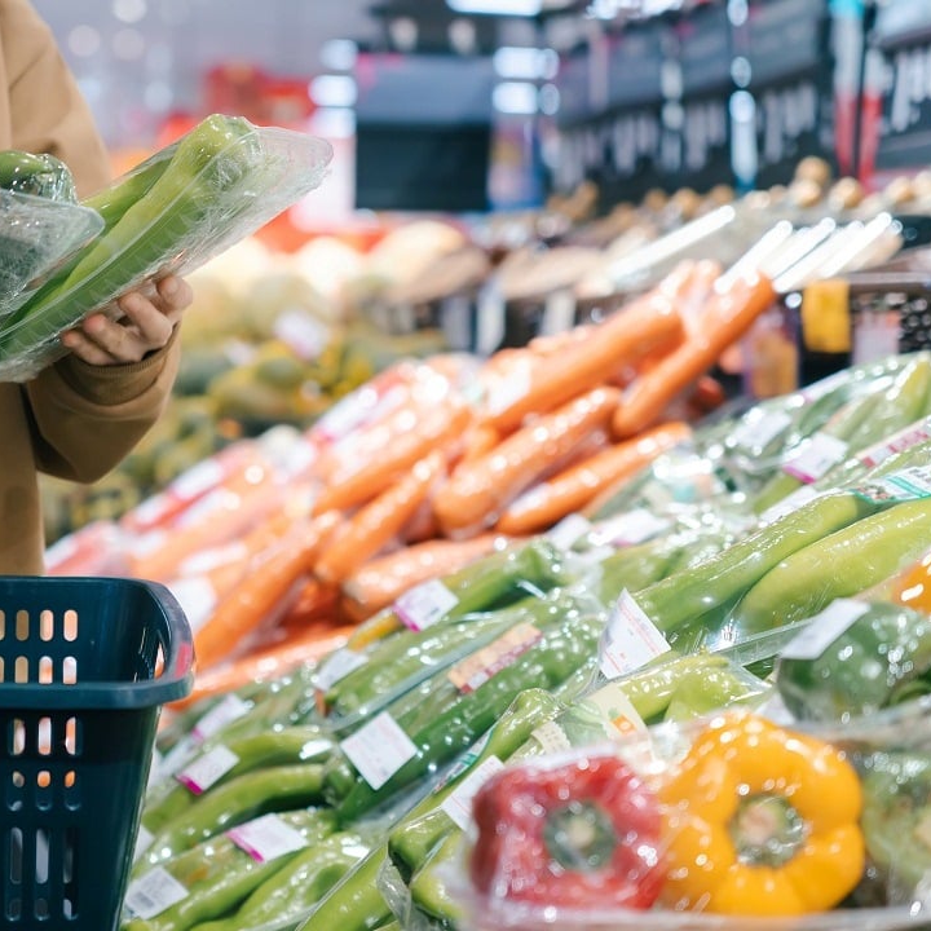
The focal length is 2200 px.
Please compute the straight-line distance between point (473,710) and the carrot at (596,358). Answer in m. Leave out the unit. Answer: 0.66
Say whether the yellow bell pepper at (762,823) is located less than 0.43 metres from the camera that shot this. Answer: no
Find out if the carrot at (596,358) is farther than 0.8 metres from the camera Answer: yes
